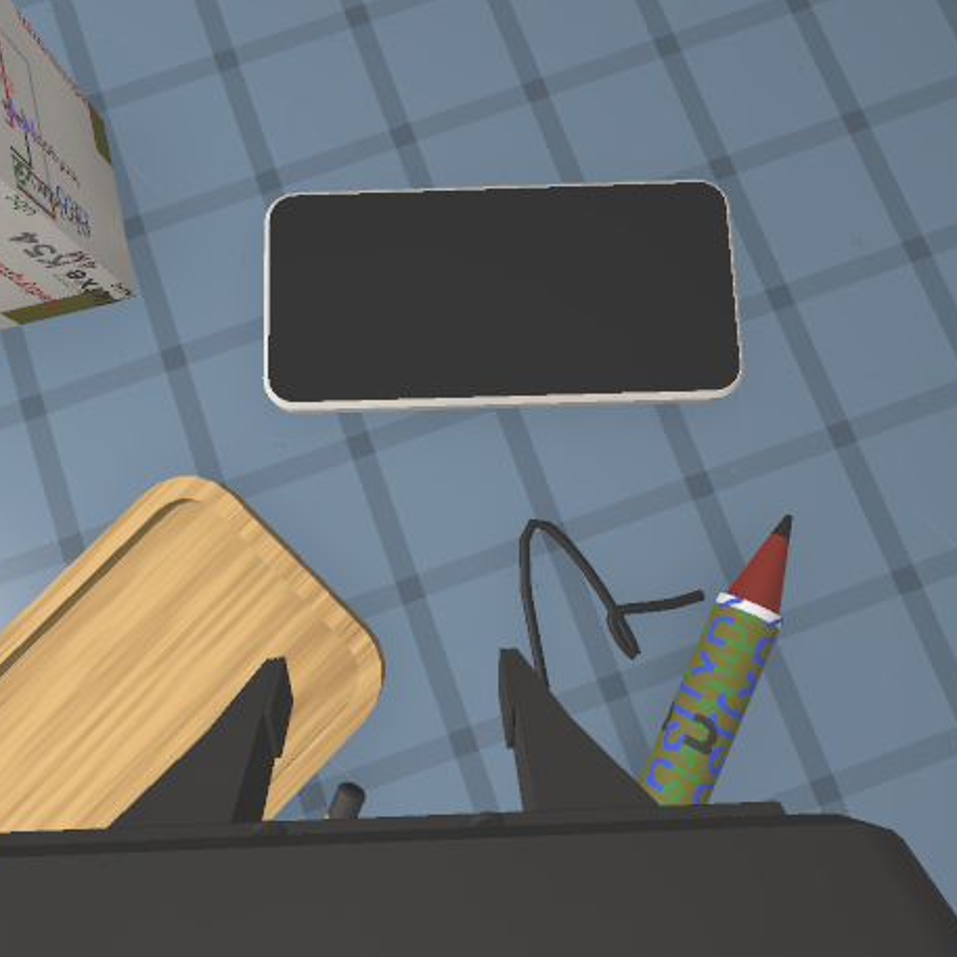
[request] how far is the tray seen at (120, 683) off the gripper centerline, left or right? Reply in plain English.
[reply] Estimate: 8.3 centimetres to the left.
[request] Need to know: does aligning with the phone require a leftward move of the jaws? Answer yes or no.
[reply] no
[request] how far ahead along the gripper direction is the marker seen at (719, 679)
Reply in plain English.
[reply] 1.5 centimetres forward.
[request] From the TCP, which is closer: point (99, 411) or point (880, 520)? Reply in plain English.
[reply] I'd say point (99, 411).
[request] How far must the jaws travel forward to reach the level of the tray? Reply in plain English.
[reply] Around 2.9 centimetres to go.
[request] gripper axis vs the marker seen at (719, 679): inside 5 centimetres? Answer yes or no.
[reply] no
